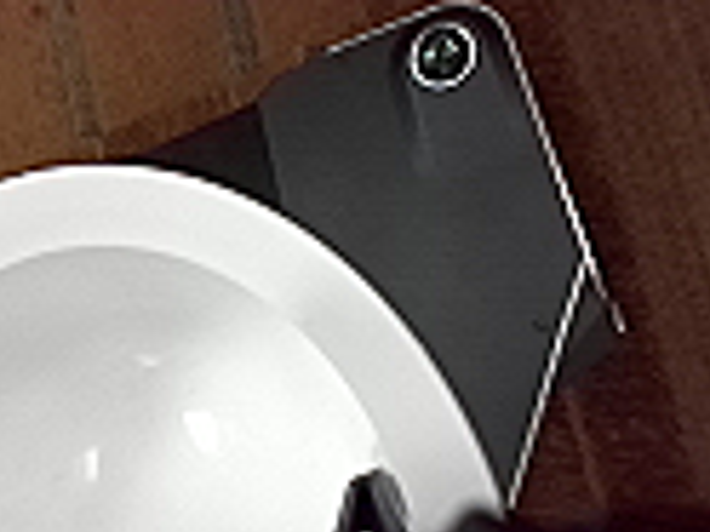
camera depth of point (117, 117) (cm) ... 84.0
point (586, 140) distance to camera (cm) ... 62.9
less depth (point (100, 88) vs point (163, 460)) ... point (163, 460)
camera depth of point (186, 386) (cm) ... 15.4
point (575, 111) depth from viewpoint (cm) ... 63.3
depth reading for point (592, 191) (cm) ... 62.6
